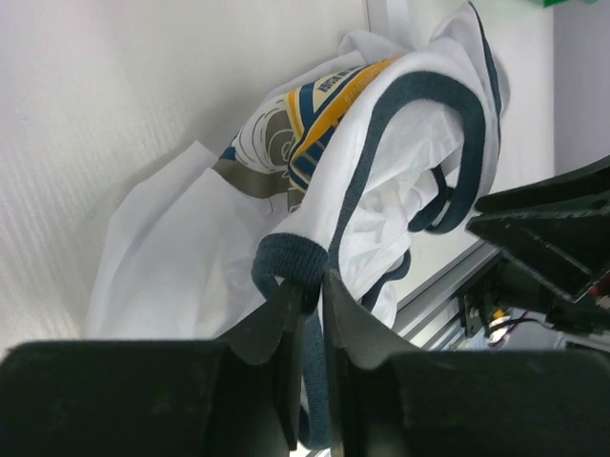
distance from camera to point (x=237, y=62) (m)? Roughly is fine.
It's about 0.23 m away.

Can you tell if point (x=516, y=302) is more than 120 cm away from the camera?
no

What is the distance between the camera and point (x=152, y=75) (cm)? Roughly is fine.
The camera is 20 cm from point (x=152, y=75).

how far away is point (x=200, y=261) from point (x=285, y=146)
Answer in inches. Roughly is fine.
~3 in

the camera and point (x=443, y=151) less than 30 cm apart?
yes

